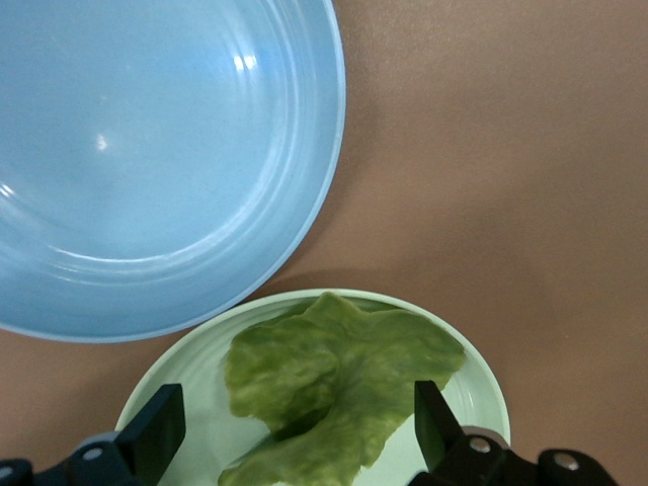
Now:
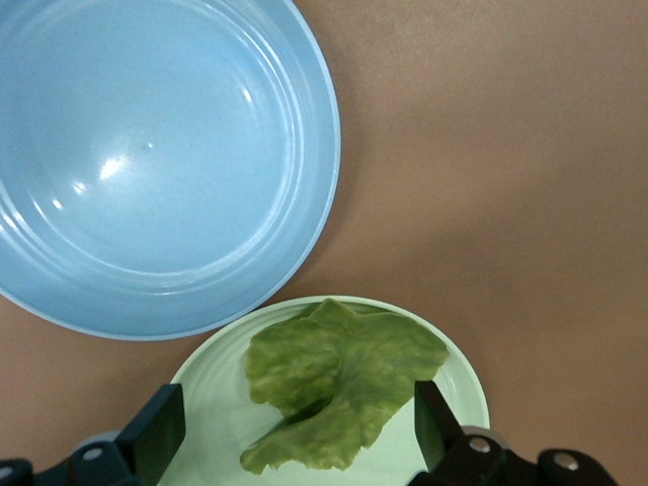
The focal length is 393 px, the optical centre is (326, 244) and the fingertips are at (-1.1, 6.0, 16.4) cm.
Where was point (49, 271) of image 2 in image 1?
out of view
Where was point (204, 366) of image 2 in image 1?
[174, 372]
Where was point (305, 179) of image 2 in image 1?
[299, 148]
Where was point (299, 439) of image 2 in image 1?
[289, 458]
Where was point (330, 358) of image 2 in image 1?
[326, 363]
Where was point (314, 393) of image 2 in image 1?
[307, 403]
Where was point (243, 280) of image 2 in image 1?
[223, 270]
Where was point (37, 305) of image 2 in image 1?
out of view
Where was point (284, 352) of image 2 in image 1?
[271, 356]
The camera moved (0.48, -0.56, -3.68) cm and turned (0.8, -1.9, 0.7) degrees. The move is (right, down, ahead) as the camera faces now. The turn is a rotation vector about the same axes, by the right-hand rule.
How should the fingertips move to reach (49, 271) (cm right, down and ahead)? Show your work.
In image 1: out of view, so can't triangulate
Estimated depth ≈ 20.4 cm
Right of the camera ≈ -14.6 cm
Down from the camera ≈ 1.4 cm
Offset = (right, down, depth) - fingertips = (-14.6, 1.4, 20.4) - (-1.1, 6.0, 16.4) = (-13.5, -4.6, 4.0) cm
Between the fingers? no
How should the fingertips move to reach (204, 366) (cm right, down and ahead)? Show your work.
In image 1: (174, 372)
Lens distortion: small
With the camera's turn undone = (174, 372) rotated by (-0.8, 1.9, -0.7) degrees = (190, 378)
Shift in x = 190 - 204 = -14 px
Pixels from centre = 190 - 326 = -136 px
Depth = (focal length · move right - pixels from centre · move ahead) / shift = (393 · 0.48 - (-136) · (-3.68)) / (-14) = (188.64 - 500.48) / (-14) = -311.84 / (-14) = 22.3 cm
Right of the camera = (x - centre x) · depth / focal length = (204 - 326) · 22.3 / 393 = -6.9 cm
Down from the camera = (y - centre y) · depth / focal length = (366 - 244) · 22.3 / 393 = 6.9 cm
Offset = (right, down, depth) - fingertips = (-6.9, 6.9, 22.3) - (-1.1, 6.0, 16.4) = (-5.8, 0.9, 5.9) cm
Between the fingers? no
